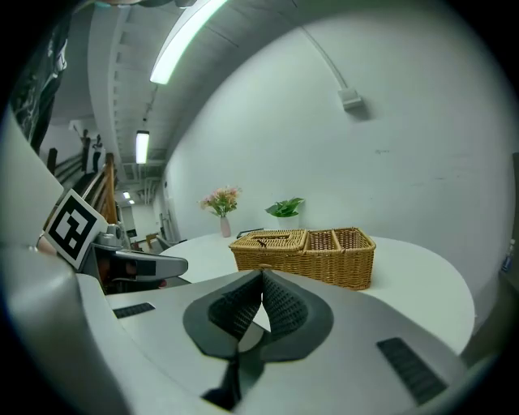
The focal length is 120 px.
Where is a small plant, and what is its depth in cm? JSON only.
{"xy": [222, 199], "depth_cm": 71.8}
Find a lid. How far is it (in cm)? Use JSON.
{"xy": [290, 241], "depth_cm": 27.2}
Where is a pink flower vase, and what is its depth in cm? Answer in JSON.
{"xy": [224, 222], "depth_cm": 77.5}
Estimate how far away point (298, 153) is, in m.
0.62
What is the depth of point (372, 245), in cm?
18.1
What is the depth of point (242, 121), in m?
0.82
